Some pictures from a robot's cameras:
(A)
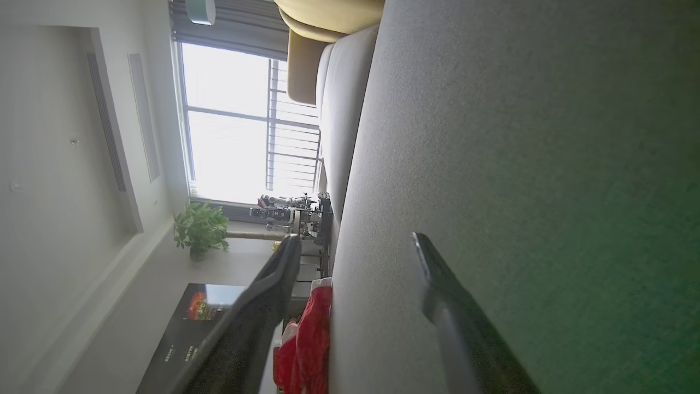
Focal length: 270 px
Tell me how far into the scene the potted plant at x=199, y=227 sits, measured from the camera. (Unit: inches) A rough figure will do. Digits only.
132
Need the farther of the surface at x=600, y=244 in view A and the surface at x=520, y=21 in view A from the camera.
surface at x=520, y=21 in view A
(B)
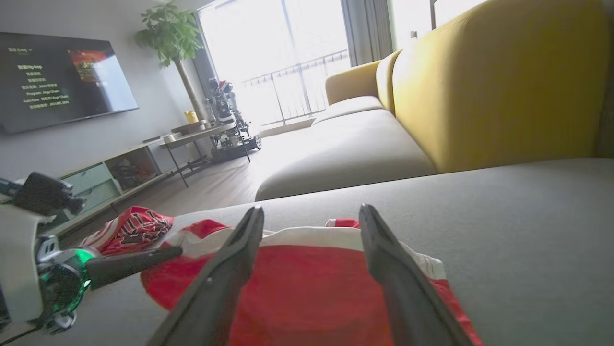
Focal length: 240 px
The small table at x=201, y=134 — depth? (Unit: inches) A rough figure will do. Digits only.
92
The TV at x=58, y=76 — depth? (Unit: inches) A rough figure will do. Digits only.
77
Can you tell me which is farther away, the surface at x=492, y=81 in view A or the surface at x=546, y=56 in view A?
surface at x=492, y=81 in view A
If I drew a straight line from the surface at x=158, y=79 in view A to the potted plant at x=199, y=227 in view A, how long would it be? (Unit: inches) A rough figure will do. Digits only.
68
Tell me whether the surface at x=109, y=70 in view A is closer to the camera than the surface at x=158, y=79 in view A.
Yes
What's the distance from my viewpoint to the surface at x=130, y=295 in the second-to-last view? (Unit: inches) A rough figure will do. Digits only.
103
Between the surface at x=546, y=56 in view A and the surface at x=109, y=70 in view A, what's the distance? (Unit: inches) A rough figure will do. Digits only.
116
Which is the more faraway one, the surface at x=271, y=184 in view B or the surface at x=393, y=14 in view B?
surface at x=393, y=14 in view B
